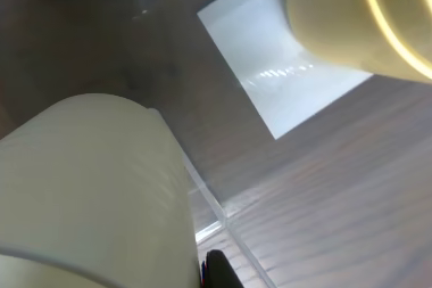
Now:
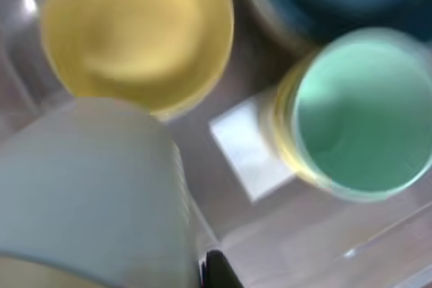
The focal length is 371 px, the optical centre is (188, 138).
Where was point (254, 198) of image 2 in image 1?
[275, 135]
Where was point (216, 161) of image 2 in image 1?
[213, 76]
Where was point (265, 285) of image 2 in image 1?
[292, 266]
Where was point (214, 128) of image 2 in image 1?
[208, 22]
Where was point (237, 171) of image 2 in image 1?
[245, 90]
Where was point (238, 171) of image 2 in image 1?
[247, 90]
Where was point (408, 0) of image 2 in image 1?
out of view
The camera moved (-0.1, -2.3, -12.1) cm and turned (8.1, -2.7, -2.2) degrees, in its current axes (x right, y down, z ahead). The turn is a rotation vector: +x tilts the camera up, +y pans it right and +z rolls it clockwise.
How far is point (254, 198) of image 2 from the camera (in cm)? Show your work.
Same point in image 1: (275, 135)
Lens distortion: small
Corrected for the turn = (275, 135) rotated by (-8.1, 2.7, 2.2) degrees = (294, 192)
Disparity in x = 294 - 254 = 40 px
Pixels from centre = 294 - 188 = 106 px
Depth = (focal length * move right - pixels from centre * move ahead) / disparity = (371 * (-0.1) - 106 * (-12.1)) / 40 = (-37.1 - (-1282.6)) / 40 = 1245.5 / 40 = 31.1 cm
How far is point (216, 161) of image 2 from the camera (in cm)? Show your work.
Same point in image 1: (213, 76)
Lens distortion: small
Corrected for the turn = (213, 76) rotated by (-8.1, 2.7, 2.2) degrees = (232, 130)
Disparity in y = 130 - 161 = -31 px
Pixels from centre = 130 - 138 = -8 px
Depth = (focal length * move down - pixels from centre * move ahead) / disparity = (371 * (-2.3) - (-8) * (-12.1)) / (-31) = (-853.3 - 96.8) / (-31) = -950.1 / (-31) = 30.6 cm
